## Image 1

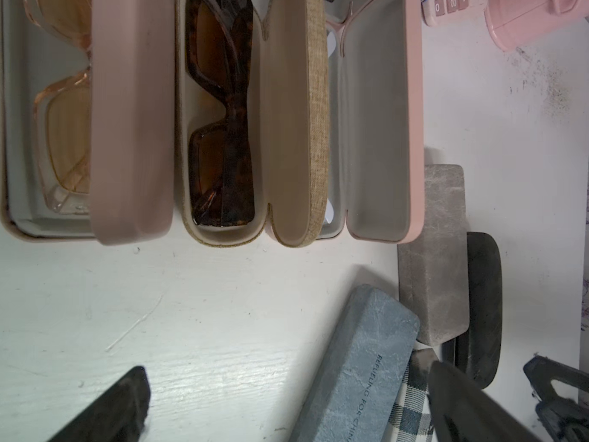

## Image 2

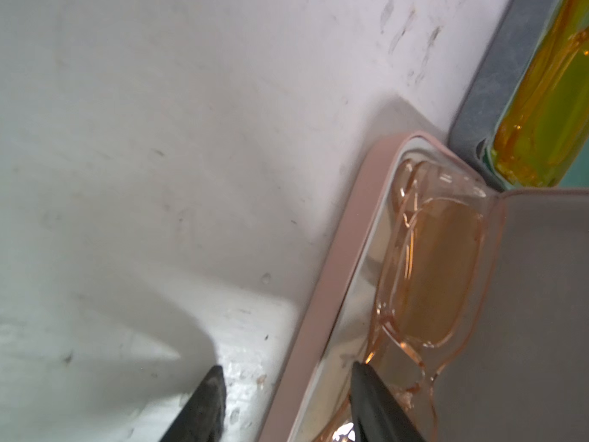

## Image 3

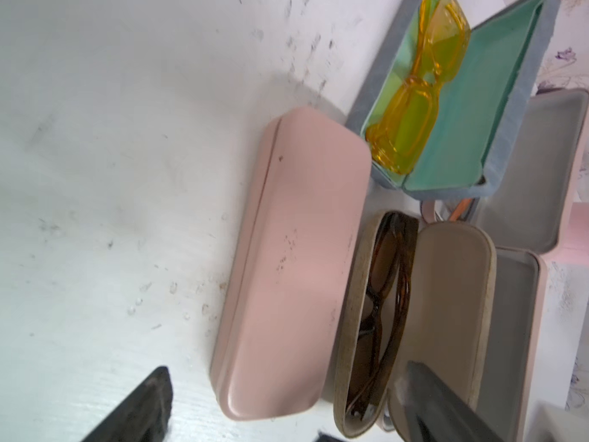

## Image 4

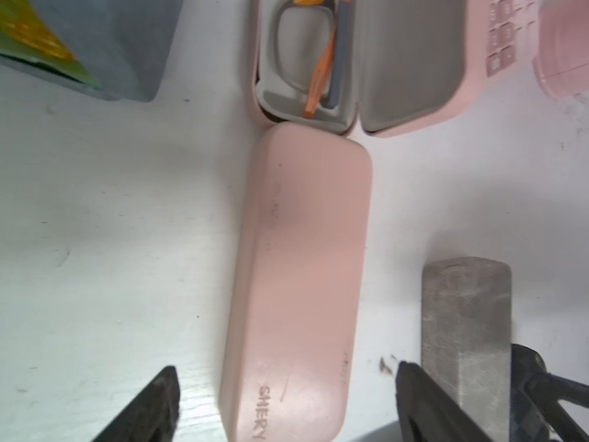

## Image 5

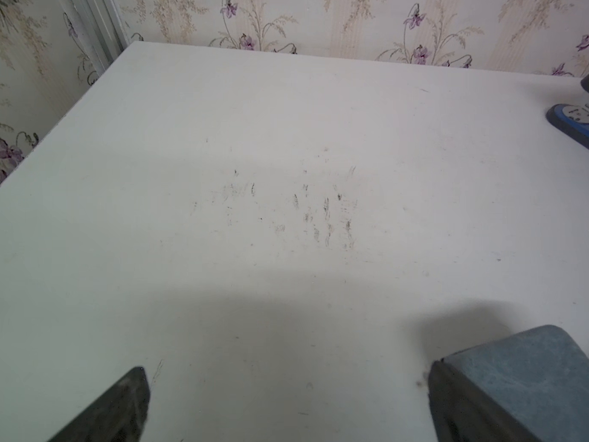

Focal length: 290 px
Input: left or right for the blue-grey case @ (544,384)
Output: Right
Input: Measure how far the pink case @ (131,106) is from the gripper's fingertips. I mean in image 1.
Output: 11.3 cm
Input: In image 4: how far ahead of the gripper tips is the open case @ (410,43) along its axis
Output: 11.2 cm
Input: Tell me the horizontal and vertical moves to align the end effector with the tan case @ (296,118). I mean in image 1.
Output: Right: 0.1 cm, then up: 6.0 cm
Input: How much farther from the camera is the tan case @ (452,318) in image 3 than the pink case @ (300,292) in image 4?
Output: 5.1 cm
